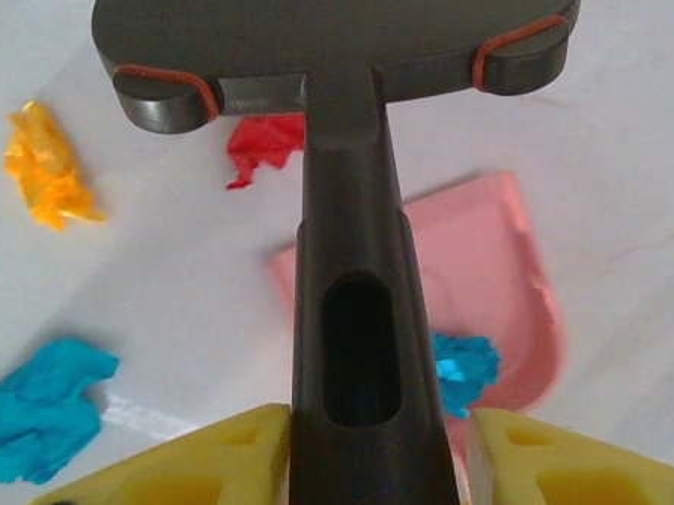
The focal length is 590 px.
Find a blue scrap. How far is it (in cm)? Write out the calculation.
Pixel: (36, 420)
Edge pixels: (7, 377), (77, 452)
Span in the image = sqrt((77 - 7)^2 + (452 - 377)^2) = 103 px
Real span ≈ 5.0 cm
Depth = focal length * real span / span in the image = 590 * 5.0 / 103 = 28.6 cm
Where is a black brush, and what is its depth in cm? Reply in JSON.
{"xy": [318, 14], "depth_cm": 15.4}
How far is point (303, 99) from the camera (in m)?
0.148
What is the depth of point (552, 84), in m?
0.346
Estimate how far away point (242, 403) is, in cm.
32.3
